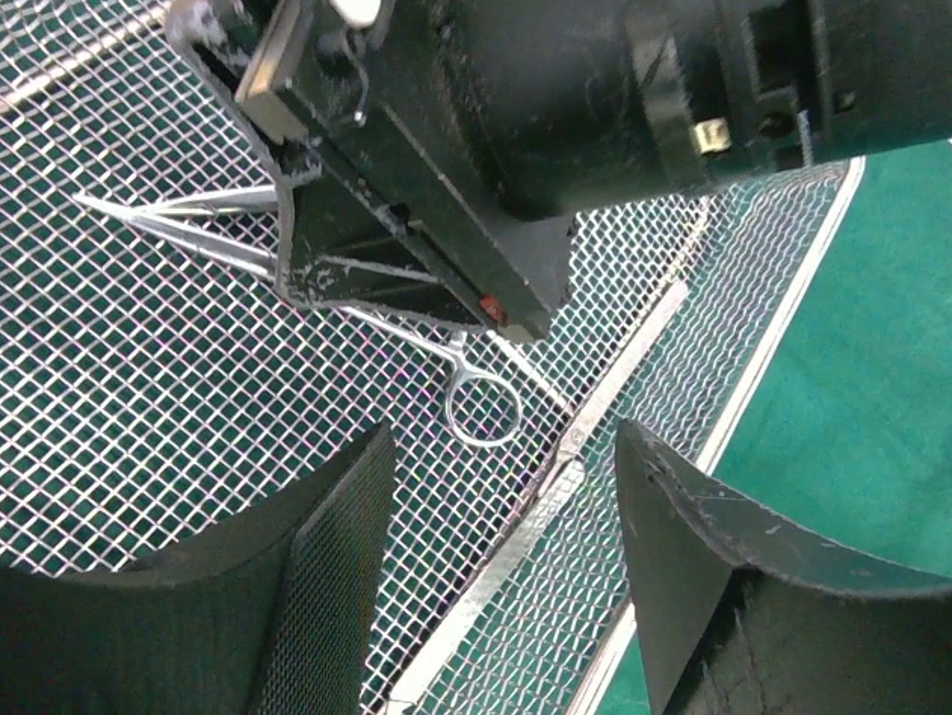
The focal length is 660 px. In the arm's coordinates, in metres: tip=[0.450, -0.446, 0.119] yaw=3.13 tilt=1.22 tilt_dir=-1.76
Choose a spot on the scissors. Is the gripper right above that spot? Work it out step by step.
Scissors: pixel (153, 219)
Spot straight below the gripper: (395, 477)
Error right in the picture ~ -0.085 m
Error up in the picture ~ 0.075 m
Picture right, in the arm's axes = (cos(yaw), sin(yaw)) = (cos(3.13), sin(3.13)) = (-1.000, 0.012)
Picture up, in the arm's axes = (-sin(yaw), cos(yaw)) = (-0.012, -1.000)
Move = error right * picture right + error up * picture up = -0.085 * (-1.000, 0.012) + 0.075 * (-0.012, -1.000) = (0.084, -0.076) m
New position = tip + move = (0.450, -0.446) + (0.084, -0.076) = (0.534, -0.522) m
Length of the move = sqrt(0.084**2 + (-0.076)**2) = 0.113 m
Lined up (within 0.02 m)? 0.113 >= 0.02, so no
